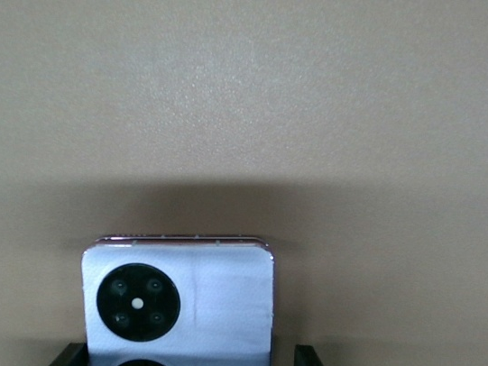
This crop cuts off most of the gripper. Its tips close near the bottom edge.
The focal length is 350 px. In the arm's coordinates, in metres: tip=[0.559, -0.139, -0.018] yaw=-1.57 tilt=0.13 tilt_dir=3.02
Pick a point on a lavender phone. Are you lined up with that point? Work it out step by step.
Lavender phone: at (177, 334)
Where the gripper would land: (191, 352)
Error right in the picture ~ -0.003 m
Error up in the picture ~ 0.023 m
Picture right, in the arm's axes = (cos(yaw), sin(yaw)) = (cos(-1.57), sin(-1.57)) = (0.001, -1.000)
Picture up, in the arm's axes = (-sin(yaw), cos(yaw)) = (1.000, 0.001)
Move = error right * picture right + error up * picture up = -0.003 * (0.001, -1.000) + 0.023 * (1.000, 0.001) = (0.023, 0.003) m
New position = tip + move = (0.559, -0.139) + (0.023, 0.003) = (0.582, -0.136) m
Distance to move = sqrt(0.023**2 + 0.003**2) = 0.023 m
Lined up (within 0.02 m)? 0.023 >= 0.02, so no
